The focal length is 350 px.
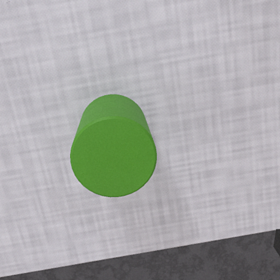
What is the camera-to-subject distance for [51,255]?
23.5 centimetres

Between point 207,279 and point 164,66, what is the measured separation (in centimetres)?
120.7

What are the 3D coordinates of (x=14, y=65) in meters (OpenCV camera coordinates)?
(-0.071, -0.042, 0.195)

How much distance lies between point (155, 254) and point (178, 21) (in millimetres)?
1117

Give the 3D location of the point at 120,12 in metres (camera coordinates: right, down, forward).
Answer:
(-0.011, -0.070, 0.191)

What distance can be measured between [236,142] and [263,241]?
1.126 m

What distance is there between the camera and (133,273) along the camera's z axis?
1226 mm

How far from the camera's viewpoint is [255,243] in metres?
1.225

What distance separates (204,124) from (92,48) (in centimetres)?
8.0

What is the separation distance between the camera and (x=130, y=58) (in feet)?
0.654

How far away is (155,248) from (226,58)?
5.20 inches

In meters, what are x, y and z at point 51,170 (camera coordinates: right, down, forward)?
(-0.055, 0.019, 0.216)

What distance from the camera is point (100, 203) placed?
226 mm

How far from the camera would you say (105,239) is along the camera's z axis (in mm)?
234

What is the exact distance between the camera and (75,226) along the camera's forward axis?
22.9cm

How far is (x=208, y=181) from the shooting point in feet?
0.744

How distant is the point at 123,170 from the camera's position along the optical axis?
0.160 meters
